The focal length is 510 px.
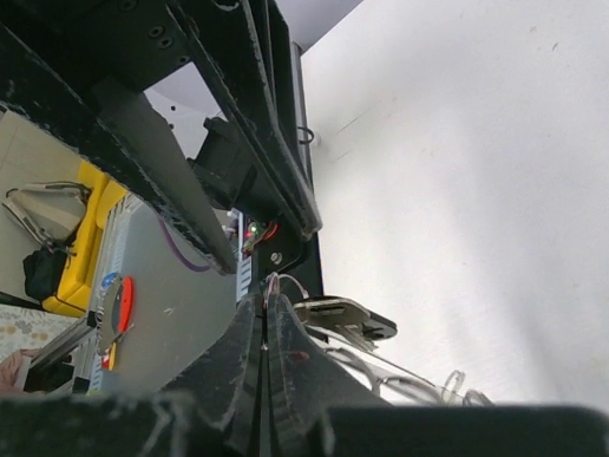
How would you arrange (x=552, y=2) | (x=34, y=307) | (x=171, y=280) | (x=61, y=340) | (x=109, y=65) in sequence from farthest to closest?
(x=34, y=307) → (x=61, y=340) → (x=171, y=280) → (x=552, y=2) → (x=109, y=65)

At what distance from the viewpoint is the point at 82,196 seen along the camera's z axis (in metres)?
2.87

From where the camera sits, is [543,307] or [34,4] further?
[543,307]

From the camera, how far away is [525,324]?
0.36m

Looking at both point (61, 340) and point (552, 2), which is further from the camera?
point (61, 340)

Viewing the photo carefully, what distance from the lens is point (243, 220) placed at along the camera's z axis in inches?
25.96

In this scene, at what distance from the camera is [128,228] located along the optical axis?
0.99 m

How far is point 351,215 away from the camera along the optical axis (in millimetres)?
535

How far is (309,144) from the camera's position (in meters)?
0.65

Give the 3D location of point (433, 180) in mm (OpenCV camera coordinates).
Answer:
(117, -44, 475)

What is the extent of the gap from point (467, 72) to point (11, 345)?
8.640 feet

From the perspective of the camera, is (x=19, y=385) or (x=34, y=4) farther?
(x=19, y=385)

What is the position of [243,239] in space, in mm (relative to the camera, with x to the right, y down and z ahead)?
(-79, 14, 650)

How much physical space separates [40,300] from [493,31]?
2664 mm

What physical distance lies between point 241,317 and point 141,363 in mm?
668

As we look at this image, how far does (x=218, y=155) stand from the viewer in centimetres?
59.5

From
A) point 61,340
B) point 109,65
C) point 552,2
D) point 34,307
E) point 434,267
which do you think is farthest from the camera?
point 34,307

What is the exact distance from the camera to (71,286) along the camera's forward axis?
2422 millimetres

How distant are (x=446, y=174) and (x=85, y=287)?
2.33m

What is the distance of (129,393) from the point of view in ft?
2.32

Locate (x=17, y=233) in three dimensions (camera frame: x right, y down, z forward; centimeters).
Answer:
(-162.8, 2.7, 276.9)
